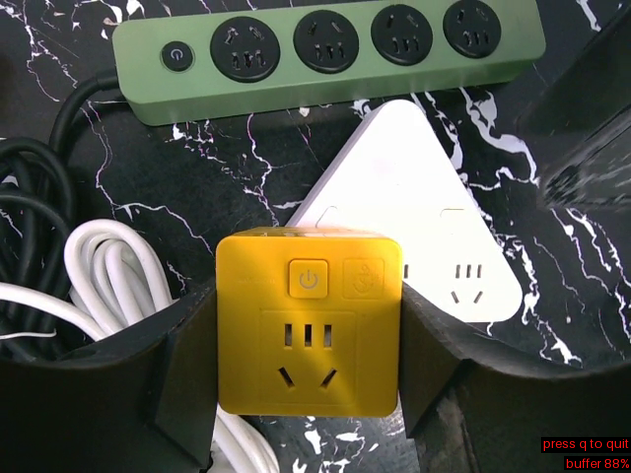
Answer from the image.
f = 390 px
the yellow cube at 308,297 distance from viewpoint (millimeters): 119
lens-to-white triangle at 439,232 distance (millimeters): 198
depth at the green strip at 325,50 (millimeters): 208
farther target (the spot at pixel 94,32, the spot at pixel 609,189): spot at pixel 94,32
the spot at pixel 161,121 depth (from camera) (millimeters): 216
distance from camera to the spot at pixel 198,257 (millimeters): 218
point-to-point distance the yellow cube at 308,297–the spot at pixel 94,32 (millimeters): 213
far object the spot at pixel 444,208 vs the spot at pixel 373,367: spot at pixel 444,208
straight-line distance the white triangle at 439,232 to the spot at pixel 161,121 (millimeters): 164
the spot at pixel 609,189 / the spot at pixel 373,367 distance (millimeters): 99
